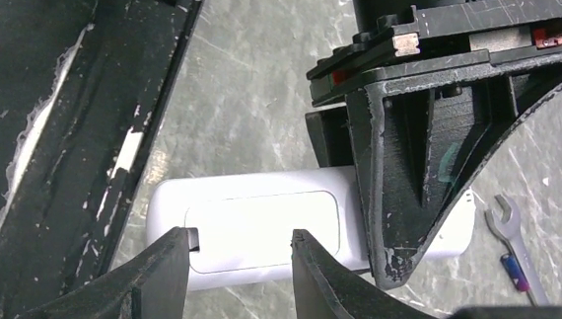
Q1. Where along the depth axis is pixel 367,155, counting from the camera, in centimeters?
A1. Approx. 16.0cm.

Q2. How far is pixel 534,207 away from pixel 367,155, in centimeters?
A2. Approx. 42.4cm.

Q3. I'd like the distance from the camera to pixel 290,166. I need it in centimeters.
A3. Approx. 35.3cm.

Q4. Could you figure out which of pixel 534,207 and pixel 116,191 is farther away?
A4. Pixel 534,207.

Q5. Is pixel 504,251 out past 70cm from the camera? Return a boolean.
A5. False

